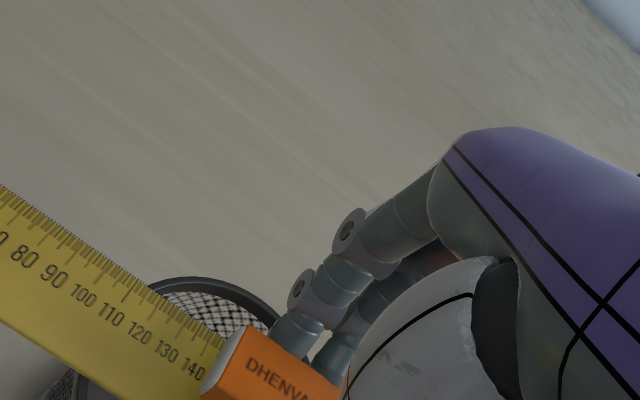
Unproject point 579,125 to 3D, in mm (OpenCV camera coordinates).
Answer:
(319, -92, 743)

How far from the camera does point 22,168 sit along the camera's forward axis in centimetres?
30.2

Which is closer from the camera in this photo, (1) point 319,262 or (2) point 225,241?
(2) point 225,241

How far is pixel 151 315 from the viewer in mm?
189

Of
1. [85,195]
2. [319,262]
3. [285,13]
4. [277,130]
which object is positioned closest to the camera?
[85,195]

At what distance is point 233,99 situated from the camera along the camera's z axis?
1.363ft

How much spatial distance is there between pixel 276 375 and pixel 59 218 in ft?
0.571

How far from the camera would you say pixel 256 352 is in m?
0.177

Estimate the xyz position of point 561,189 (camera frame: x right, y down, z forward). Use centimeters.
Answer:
(3.6, -0.2, 9.1)

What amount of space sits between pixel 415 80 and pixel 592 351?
1.727 feet

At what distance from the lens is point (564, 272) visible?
75mm

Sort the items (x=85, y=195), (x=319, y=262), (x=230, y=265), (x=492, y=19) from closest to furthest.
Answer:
(x=85, y=195), (x=230, y=265), (x=319, y=262), (x=492, y=19)

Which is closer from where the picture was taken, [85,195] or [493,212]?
[493,212]

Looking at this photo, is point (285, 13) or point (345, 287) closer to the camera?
point (345, 287)

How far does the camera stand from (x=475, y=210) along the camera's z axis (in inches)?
4.23

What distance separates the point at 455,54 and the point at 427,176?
1.773ft

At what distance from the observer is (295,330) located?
7.14 inches

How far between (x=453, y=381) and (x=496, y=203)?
3.1 centimetres

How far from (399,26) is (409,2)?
0.060 meters

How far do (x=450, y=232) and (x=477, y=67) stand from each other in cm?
58.7

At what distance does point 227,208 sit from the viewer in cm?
36.2

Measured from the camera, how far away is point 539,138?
11.9 centimetres

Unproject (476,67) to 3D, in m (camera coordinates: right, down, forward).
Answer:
(0.172, -0.146, 0.663)
